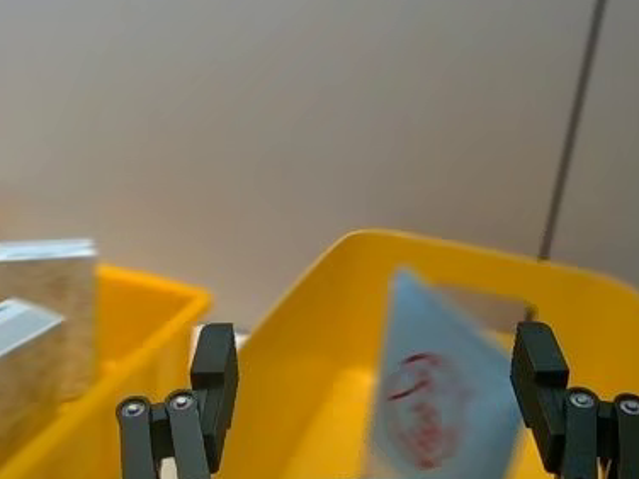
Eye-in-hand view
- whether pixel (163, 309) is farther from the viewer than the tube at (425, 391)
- yes
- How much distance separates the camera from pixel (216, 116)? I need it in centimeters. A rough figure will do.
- 51 centimeters.
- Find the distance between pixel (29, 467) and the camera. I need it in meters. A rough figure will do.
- The camera is 0.28 meters from pixel (29, 467).
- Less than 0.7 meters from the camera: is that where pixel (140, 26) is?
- yes
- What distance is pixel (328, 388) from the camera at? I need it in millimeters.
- Somewhere near 477 millimeters.
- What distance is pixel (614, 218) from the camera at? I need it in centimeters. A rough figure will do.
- Roughly 46 centimeters.
